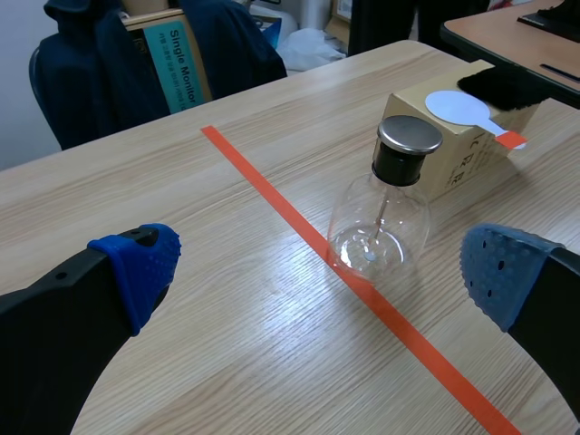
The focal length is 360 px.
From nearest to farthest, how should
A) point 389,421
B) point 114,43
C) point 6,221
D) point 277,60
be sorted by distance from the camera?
1. point 389,421
2. point 6,221
3. point 114,43
4. point 277,60

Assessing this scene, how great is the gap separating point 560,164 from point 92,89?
0.696 metres

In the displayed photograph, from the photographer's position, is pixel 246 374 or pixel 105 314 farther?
pixel 246 374

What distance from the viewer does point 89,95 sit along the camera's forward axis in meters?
0.552

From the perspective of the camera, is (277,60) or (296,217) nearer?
(296,217)

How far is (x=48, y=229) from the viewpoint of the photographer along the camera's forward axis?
396mm

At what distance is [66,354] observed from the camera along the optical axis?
7.1 cm

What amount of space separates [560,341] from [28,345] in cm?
10.7

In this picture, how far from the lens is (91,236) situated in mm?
391

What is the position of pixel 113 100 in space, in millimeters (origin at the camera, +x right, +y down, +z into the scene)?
(-283, -197, 556)

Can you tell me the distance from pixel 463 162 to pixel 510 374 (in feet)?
0.760

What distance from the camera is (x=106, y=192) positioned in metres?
0.435

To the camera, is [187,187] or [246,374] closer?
[246,374]

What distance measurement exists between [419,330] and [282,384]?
0.441ft

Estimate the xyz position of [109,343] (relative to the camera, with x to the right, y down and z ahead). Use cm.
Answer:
(-4.4, 2.8, 8.4)

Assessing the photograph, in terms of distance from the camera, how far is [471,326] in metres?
0.331

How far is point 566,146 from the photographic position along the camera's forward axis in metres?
0.520

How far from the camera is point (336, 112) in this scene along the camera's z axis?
0.561 meters

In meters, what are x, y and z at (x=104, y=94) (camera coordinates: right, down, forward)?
(-0.293, -0.203, 0.549)

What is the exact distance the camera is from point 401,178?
28.4 cm

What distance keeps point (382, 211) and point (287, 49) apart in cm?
228.2

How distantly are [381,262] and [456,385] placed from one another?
0.124 m

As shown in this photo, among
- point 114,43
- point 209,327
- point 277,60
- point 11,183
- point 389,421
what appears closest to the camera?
point 389,421
